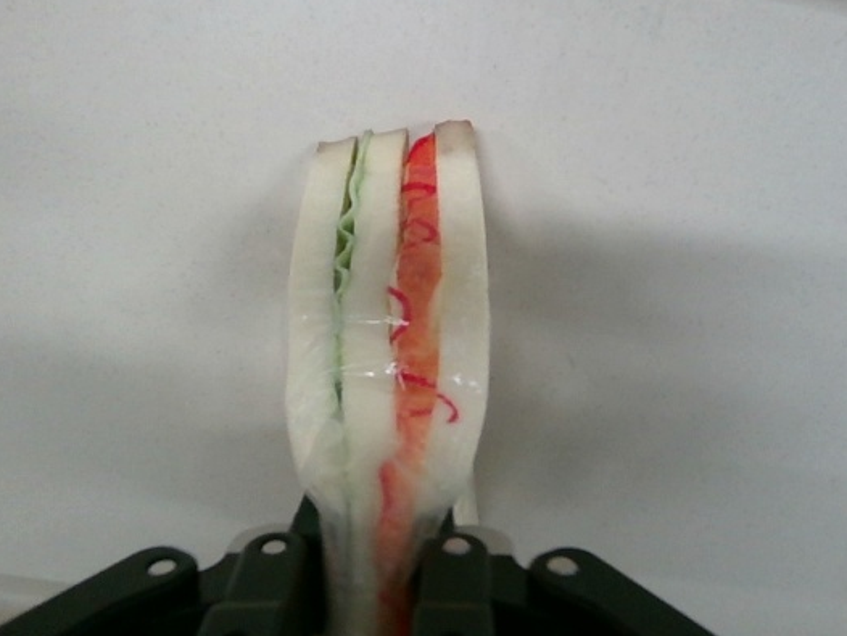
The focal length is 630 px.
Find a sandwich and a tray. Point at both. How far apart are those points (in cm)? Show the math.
Sandwich: pixel (387, 337), depth ≈ 13.9 cm
Tray: pixel (720, 223), depth ≈ 19.3 cm
Gap across the image ≈ 10.4 cm
Depth gap = 19.3 − 13.9 = 5.4 cm
Straight-line distance = √(gap across the image² + depth gap²) = √(10.4² + 5.4²) = 11.7 cm
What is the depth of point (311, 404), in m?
0.13
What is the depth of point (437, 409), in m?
0.13
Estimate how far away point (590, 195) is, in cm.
19.1
